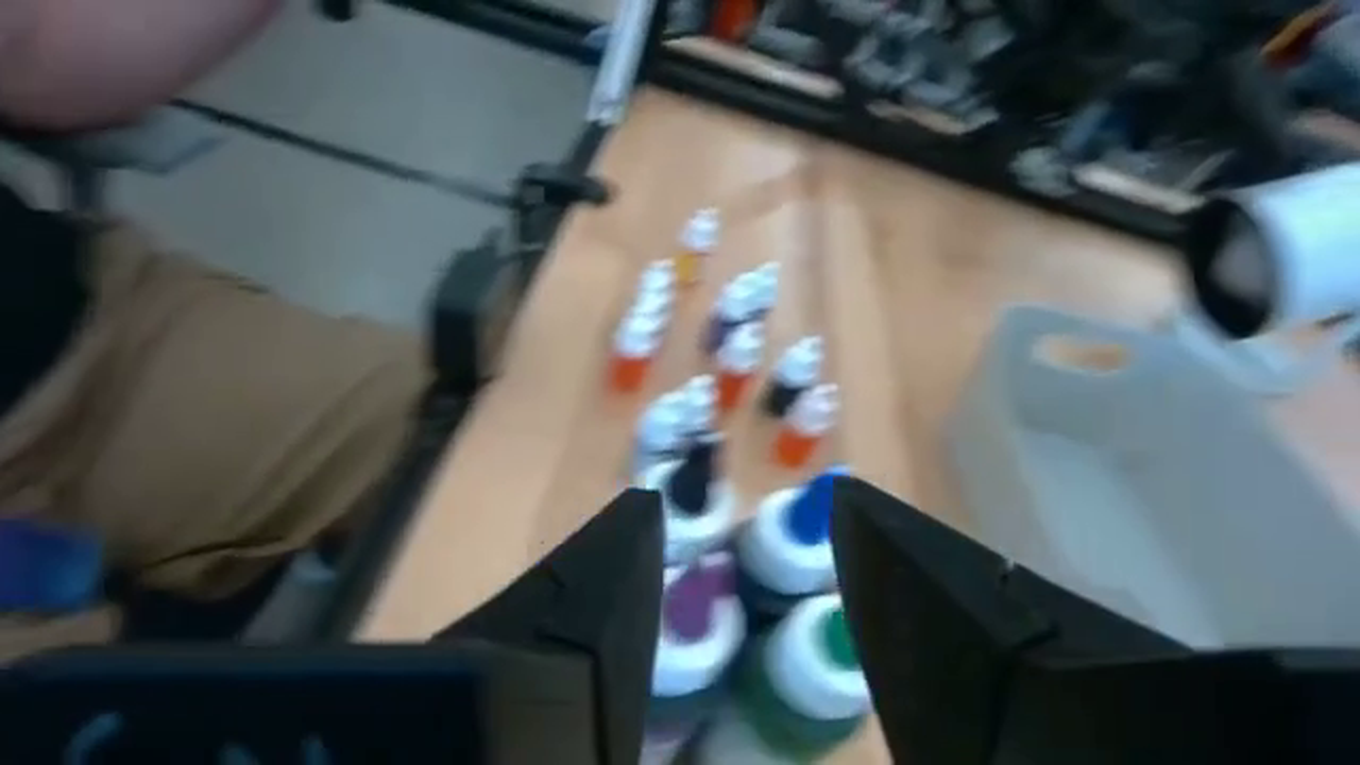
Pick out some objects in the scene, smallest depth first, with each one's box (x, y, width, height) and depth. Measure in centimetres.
1. white cylinder: [652, 595, 94, 102]; 15.7 cm
2. white bottle: [640, 550, 106, 215]; 16.1 cm
3. white bottle: [695, 595, 176, 170]; 16.9 cm
4. white cylinder: [640, 461, 97, 104]; 18.2 cm
5. small dropper bottle: [638, 431, 99, 134]; 18.5 cm
6. white bottle: [735, 465, 113, 160]; 18.7 cm
7. white cylinder: [735, 489, 100, 106]; 18.9 cm
8. white bottle: [629, 391, 62, 87]; 29.1 cm
9. white bottle: [682, 374, 34, 62]; 30.3 cm
10. small dropper bottle: [774, 385, 65, 83]; 32.3 cm
11. small dropper bottle: [610, 314, 51, 79]; 32.9 cm
12. small dropper bottle: [716, 323, 47, 91]; 34.3 cm
13. white bottle: [629, 289, 45, 43]; 34.4 cm
14. small dropper bottle: [763, 336, 59, 83]; 34.5 cm
15. white bottle: [638, 259, 38, 36]; 35.5 cm
16. small dropper bottle: [701, 272, 58, 85]; 37.2 cm
17. small dropper bottle: [748, 261, 32, 60]; 38.3 cm
18. white plastic bin: [948, 306, 412, 342]; 40.6 cm
19. small dropper bottle: [674, 208, 46, 79]; 41.2 cm
20. white cylinder: [1184, 164, 176, 174]; 45.1 cm

